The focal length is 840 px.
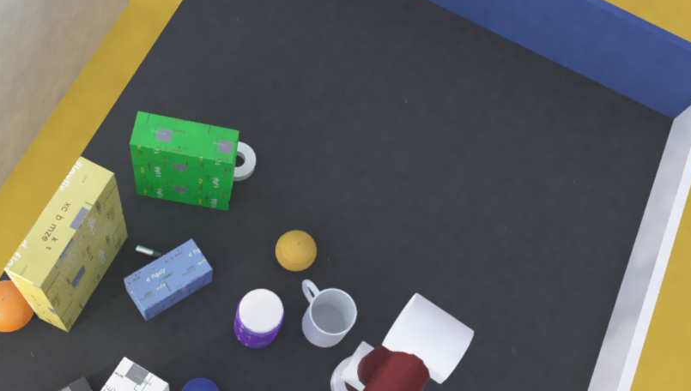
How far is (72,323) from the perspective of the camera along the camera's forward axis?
54.38 inches

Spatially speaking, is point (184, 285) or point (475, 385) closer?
point (184, 285)

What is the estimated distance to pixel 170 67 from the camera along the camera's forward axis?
1.589 m

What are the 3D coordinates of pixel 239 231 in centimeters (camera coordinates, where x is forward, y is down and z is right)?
(149.5, 6.3, -18.8)

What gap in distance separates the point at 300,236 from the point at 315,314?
0.456 ft

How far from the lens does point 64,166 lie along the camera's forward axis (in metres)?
2.111

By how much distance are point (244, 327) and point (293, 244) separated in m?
0.179

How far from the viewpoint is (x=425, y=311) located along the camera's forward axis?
89.4 cm

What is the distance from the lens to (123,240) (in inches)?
56.69

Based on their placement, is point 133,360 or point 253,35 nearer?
point 133,360

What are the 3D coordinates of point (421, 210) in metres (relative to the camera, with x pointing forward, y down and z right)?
(1.569, 0.028, 0.140)

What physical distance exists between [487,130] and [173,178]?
0.626 m

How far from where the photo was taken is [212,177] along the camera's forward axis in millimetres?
1373

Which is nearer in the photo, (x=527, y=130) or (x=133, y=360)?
(x=133, y=360)

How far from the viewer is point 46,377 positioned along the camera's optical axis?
1351mm

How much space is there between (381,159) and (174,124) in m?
0.436

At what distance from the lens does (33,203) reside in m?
2.064
